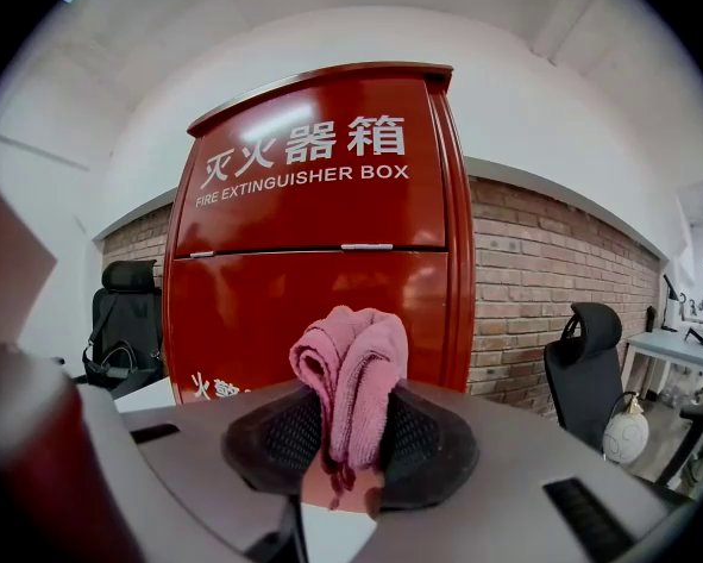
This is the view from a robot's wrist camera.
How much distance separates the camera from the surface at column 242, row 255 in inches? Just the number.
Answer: 5.7
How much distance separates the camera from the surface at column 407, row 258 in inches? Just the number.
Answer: 4.9
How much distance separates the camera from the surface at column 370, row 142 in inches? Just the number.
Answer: 5.0
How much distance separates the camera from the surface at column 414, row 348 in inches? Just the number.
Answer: 4.7
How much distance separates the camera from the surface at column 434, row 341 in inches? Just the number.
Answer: 4.7
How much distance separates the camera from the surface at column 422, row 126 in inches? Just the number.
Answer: 4.8
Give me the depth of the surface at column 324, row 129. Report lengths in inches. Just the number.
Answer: 5.3
